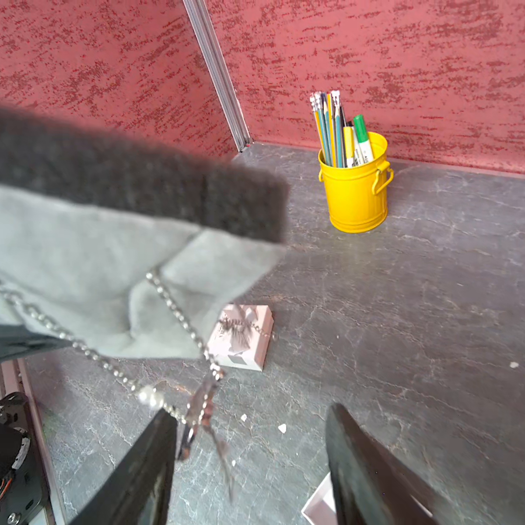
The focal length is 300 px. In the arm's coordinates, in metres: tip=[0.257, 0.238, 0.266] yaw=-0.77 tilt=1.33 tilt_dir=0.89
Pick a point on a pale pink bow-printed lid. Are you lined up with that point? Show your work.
Pale pink bow-printed lid: pixel (243, 335)
Spot straight below the gripper: (248, 424)
Gap right in the picture ≈ -0.079 m
Gap up in the picture ≈ 0.184 m
Picture right, in the arm's axes = (cos(yaw), sin(yaw)) = (cos(-0.77), sin(-0.77)) = (0.718, -0.696)
Picture up, in the arm's axes = (-sin(yaw), cos(yaw)) = (0.696, 0.718)
Move = gap right × picture right + gap up × picture up = -0.079 × (0.718, -0.696) + 0.184 × (0.696, 0.718) = (0.071, 0.187) m
New position = tip + move = (0.257, 0.238) + (0.071, 0.187) = (0.328, 0.425) m
Distance to move = √(0.071² + 0.187²) = 0.200 m
Lined up (within 0.02 m)? 0.200 ≥ 0.02, so no
